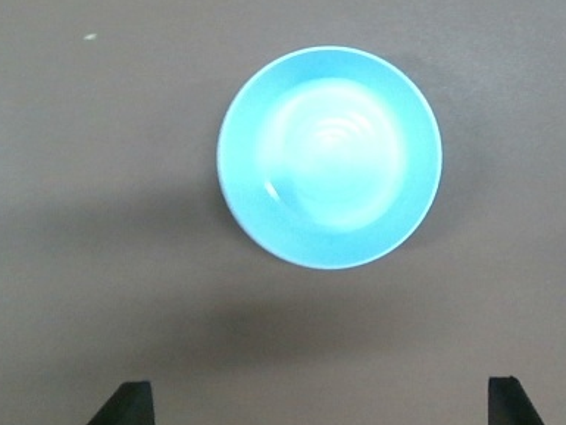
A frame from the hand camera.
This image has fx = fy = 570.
For the arm to point straight at the blue bowl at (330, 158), its up/down shift in the gripper's own frame is 54mm up.
Moving straight along its axis, the tool tip reaches the level of the blue bowl after 191mm.
